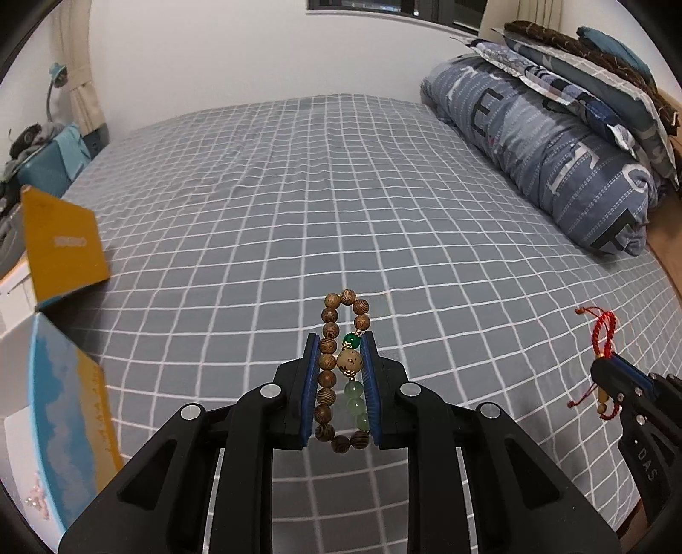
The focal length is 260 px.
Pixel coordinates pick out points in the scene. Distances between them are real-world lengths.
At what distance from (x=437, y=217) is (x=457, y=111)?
53.5 cm

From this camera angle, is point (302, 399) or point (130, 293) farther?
point (130, 293)

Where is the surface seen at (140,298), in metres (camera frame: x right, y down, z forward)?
(-0.266, 0.026, 0.277)

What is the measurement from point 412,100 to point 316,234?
89.1 cm

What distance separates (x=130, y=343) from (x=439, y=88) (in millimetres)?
1072

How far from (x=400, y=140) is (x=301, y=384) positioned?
29.54 inches

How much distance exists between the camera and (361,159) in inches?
22.65

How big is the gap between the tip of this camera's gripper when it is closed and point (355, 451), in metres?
0.117

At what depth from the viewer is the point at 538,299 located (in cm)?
28.5

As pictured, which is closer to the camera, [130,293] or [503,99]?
[130,293]

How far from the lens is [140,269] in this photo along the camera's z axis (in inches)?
12.41

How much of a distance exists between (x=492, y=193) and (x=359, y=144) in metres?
0.362

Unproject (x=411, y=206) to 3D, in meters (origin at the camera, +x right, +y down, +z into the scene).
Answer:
(0.128, -0.129, 0.439)

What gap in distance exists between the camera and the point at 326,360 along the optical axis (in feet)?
0.342

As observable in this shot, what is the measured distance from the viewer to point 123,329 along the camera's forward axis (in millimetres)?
240

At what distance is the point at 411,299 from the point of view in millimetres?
292

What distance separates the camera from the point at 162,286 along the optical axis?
294mm

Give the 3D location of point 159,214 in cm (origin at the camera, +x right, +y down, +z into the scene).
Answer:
(-35.7, -12.9, 42.1)

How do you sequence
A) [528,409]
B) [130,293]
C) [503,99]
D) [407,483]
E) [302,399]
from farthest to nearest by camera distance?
[503,99]
[130,293]
[528,409]
[407,483]
[302,399]

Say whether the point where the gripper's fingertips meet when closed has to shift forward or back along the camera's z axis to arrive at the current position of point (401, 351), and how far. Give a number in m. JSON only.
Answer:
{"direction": "forward", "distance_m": 0.115}

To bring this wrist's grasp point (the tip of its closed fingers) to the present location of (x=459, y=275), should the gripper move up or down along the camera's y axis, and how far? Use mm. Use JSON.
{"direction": "up", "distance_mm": 40}

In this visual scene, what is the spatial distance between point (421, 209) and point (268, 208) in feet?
0.871

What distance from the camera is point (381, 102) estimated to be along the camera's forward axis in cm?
80.2

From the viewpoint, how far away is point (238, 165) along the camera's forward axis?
0.548 m

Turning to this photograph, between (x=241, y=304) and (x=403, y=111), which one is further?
(x=403, y=111)

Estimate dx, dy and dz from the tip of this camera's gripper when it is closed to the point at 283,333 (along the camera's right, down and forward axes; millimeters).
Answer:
(-56, 20, 128)

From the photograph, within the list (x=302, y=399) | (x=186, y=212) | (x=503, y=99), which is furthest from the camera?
(x=503, y=99)
